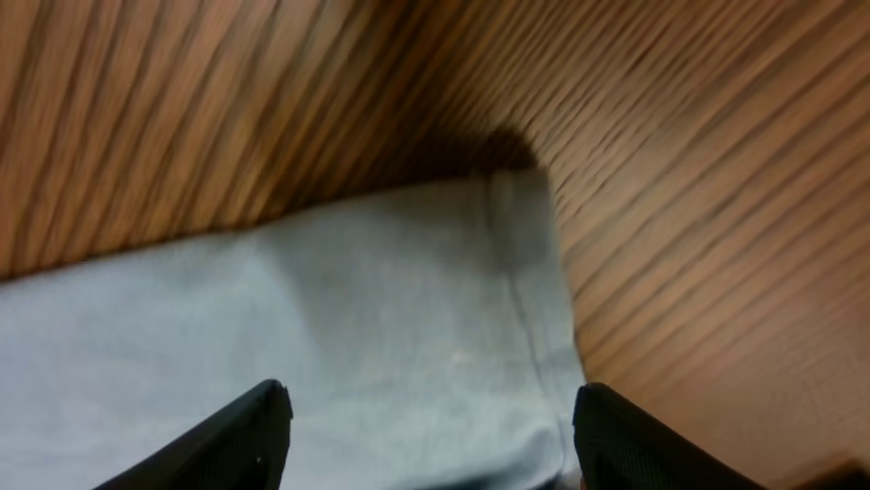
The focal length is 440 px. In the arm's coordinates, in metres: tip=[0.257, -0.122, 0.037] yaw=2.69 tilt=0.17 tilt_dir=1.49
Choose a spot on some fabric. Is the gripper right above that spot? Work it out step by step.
Fabric: pixel (385, 301)
Spot straight below the gripper: (422, 276)
Error right in the picture: about -0.011 m
Error up in the picture: about -0.009 m
Picture right, in the arm's axes = (cos(yaw), sin(yaw)) = (cos(2.69), sin(2.69)) = (-0.900, 0.436)
Picture up, in the arm's axes = (-sin(yaw), cos(yaw)) = (-0.436, -0.900)
Move = error right * picture right + error up * picture up = -0.011 * (-0.900, 0.436) + (-0.009) * (-0.436, -0.900) = (0.014, 0.003) m
Goal = tip + move = (0.257, -0.122) + (0.014, 0.003) = (0.271, -0.119) m
Length of the move = sqrt(0.014^2 + 0.003^2) = 0.014 m
Lined up (within 0.02 m)? 0.014 < 0.02, so yes
